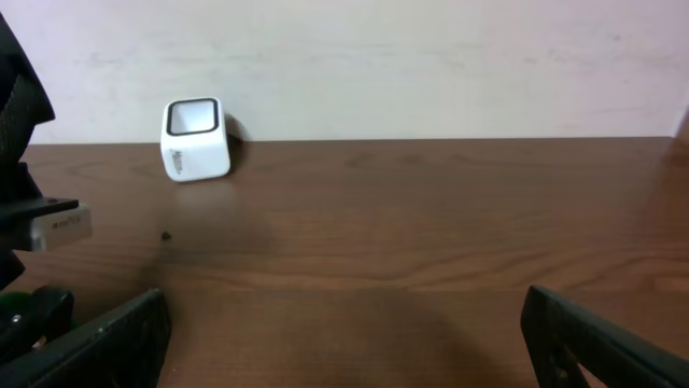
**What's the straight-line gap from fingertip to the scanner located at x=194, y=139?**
0.445m

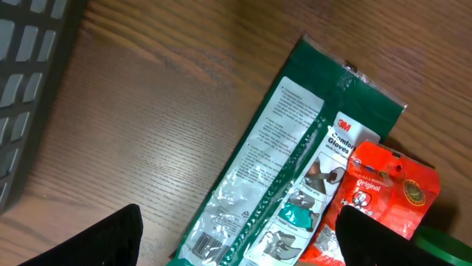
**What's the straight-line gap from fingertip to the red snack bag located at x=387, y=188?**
0.221m

